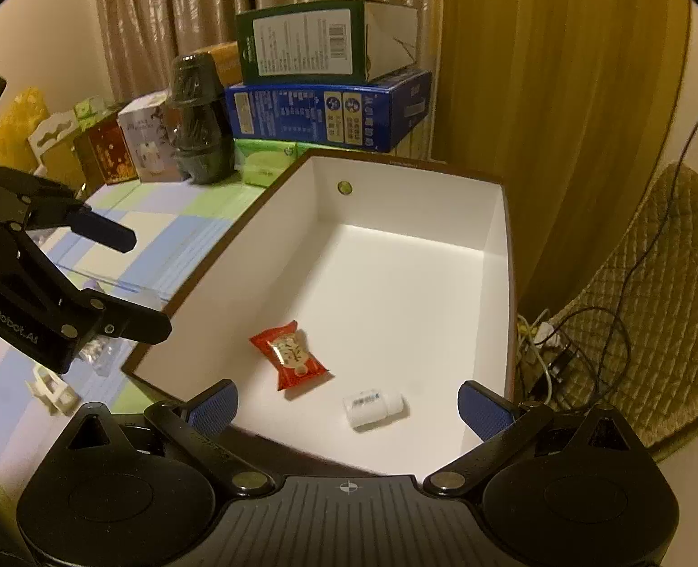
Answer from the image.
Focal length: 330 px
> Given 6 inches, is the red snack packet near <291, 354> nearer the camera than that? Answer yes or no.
No
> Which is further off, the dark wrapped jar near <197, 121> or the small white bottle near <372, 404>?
The dark wrapped jar
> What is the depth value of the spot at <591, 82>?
16.7 inches
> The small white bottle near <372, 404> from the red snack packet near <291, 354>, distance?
3.5 inches
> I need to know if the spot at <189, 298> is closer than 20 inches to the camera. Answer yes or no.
Yes
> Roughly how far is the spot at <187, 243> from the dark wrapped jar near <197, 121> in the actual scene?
9.2 inches
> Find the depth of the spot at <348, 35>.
13.6 inches
